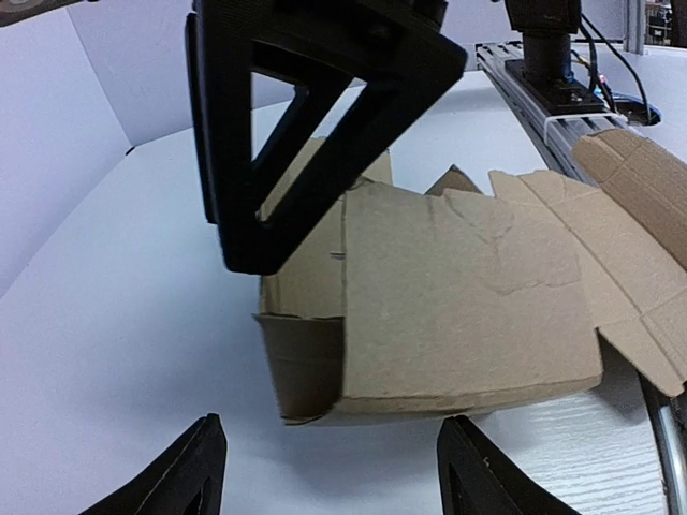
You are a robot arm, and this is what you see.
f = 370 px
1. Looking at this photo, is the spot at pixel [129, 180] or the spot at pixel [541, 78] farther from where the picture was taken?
The spot at pixel [129, 180], it's more distant.
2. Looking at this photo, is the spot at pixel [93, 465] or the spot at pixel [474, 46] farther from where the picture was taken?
The spot at pixel [474, 46], it's more distant.
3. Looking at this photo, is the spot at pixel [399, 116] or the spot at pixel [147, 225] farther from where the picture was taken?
The spot at pixel [147, 225], it's more distant.
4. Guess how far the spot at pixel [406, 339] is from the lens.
8.5 centimeters, roughly.
